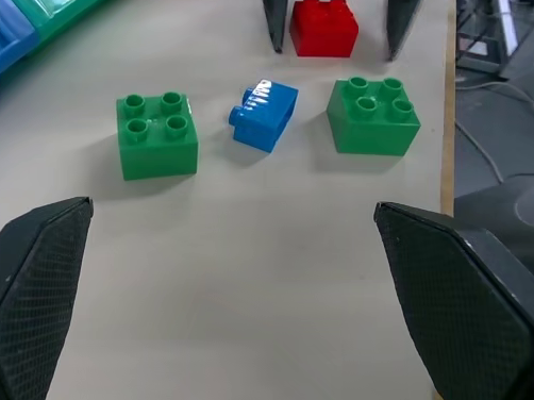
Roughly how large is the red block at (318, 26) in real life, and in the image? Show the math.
True size: about 3.9 cm
Endpoints: (290, 26), (357, 28)
Size in the image = sqrt((357 - 290)^2 + (28 - 26)^2) = 67 px
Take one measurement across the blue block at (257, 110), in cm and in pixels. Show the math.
True size: about 2.2 cm
Endpoints: (241, 102), (285, 124)
Size in the image = sqrt((285 - 241)^2 + (124 - 102)^2) = 49 px
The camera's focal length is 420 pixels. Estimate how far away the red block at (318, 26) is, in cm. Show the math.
Depth = focal length * true size / size in the image = 420 * 3.9 / 67 = 24.4 cm
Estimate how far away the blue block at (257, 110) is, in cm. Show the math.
Depth = focal length * true size / size in the image = 420 * 2.2 / 49 = 18.9 cm
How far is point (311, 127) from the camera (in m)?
0.205
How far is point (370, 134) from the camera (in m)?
0.185
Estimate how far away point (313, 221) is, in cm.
16.6
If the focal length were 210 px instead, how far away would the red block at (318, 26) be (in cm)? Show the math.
Depth = focal length * true size / size in the image = 210 * 3.9 / 67 = 12.2 cm
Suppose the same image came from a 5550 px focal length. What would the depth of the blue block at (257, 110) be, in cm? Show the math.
Depth = focal length * true size / size in the image = 5550 * 2.2 / 49 = 249.2 cm
